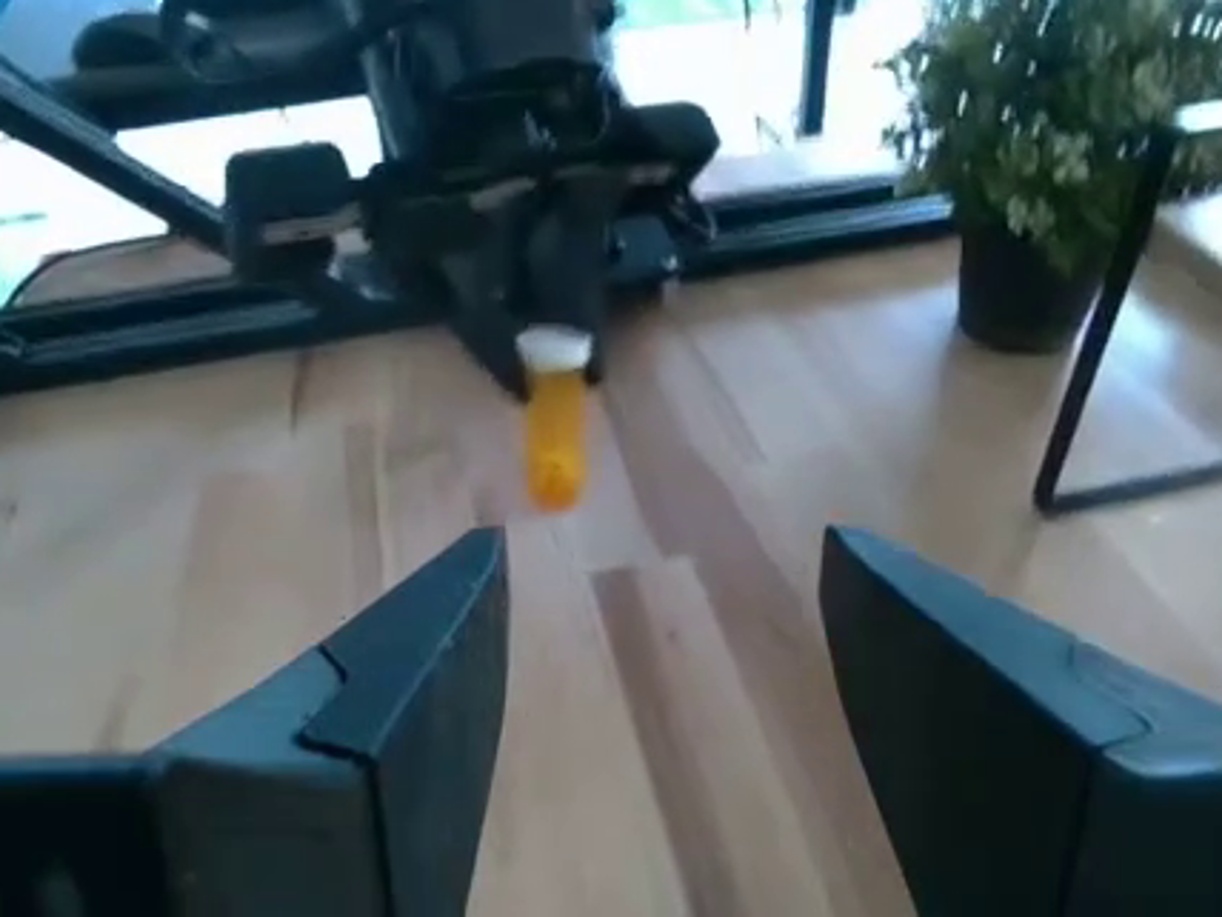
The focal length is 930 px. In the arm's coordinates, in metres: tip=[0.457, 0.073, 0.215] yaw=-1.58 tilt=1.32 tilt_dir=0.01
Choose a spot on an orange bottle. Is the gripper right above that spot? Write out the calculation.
Orange bottle: at (552, 347)
Spot straight below the gripper: below the image
Offset right in the image ≈ -0.032 m
Offset up in the image ≈ 0.198 m
Image right, in the arm's axes = (cos(yaw), sin(yaw)) = (cos(-1.58), sin(-1.58)) = (-0.009, -1.000)
Image up, in the arm's axes = (-sin(yaw), cos(yaw)) = (1.000, -0.009)
Move = offset right · image right + offset up · image up = -0.032 · (-0.009, -1.000) + 0.198 · (1.000, -0.009) = (0.198, 0.030) m
New position = tip + move = (0.457, 0.073) + (0.198, 0.030) = (0.655, 0.103) m
Distance to move = √(0.198² + 0.030²) = 0.200 m
Lined up (within 0.02 m)? 0.200 ≥ 0.02, so no
